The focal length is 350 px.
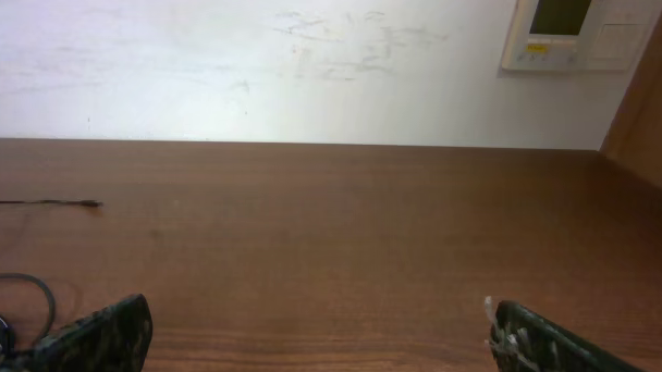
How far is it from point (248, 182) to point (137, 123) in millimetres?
252

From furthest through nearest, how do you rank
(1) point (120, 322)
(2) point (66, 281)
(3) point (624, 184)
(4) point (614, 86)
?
(4) point (614, 86)
(3) point (624, 184)
(2) point (66, 281)
(1) point (120, 322)

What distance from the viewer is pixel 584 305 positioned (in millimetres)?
331

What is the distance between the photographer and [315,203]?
45.7 centimetres

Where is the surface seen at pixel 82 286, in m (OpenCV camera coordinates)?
(-0.227, 0.092, 0.315)

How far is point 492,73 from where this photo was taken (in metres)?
0.585

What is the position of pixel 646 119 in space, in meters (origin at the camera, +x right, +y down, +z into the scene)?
(0.520, -0.111, 0.588)

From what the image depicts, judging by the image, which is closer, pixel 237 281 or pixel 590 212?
pixel 237 281

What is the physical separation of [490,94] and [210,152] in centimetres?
47.9

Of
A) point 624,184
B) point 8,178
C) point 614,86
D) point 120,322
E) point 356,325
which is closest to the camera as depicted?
point 120,322

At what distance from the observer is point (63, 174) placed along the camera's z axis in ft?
1.602

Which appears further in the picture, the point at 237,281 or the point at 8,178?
the point at 8,178

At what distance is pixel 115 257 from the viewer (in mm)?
351

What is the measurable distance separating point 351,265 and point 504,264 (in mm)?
163

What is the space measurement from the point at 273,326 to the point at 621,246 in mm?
407

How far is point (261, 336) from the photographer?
0.925ft

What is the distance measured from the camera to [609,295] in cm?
34.3

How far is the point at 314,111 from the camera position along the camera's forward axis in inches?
23.59

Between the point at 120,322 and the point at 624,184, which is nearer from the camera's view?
the point at 120,322

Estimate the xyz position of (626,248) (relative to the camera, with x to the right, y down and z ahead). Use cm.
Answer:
(34.1, 7.2, 41.0)

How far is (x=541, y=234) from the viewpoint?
42.4cm

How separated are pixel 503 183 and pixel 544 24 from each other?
25.2 centimetres

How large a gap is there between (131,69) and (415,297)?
0.533 meters
